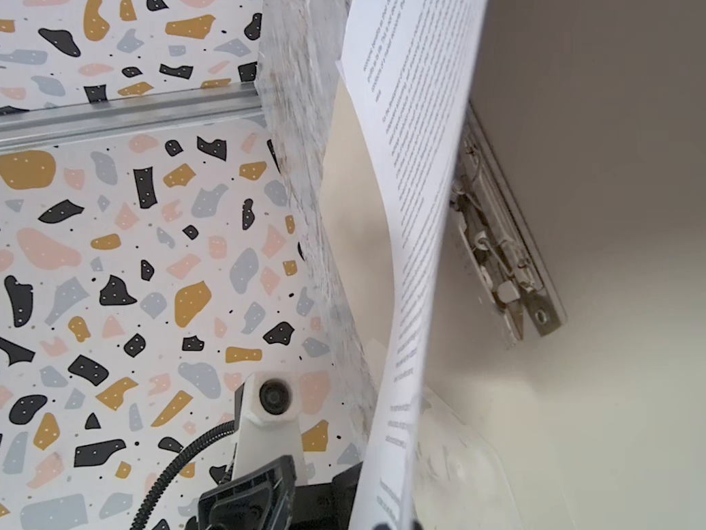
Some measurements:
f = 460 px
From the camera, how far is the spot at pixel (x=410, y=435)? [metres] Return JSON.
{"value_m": 0.085}
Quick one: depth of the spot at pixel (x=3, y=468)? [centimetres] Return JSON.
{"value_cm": 60.0}
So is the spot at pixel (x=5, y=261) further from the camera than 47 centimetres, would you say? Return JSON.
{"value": true}
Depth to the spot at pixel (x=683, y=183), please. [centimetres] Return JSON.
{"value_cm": 10.9}
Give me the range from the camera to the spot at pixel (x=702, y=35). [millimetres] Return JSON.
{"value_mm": 98}
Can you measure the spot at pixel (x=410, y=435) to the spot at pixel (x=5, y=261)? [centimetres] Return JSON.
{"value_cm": 70.0}
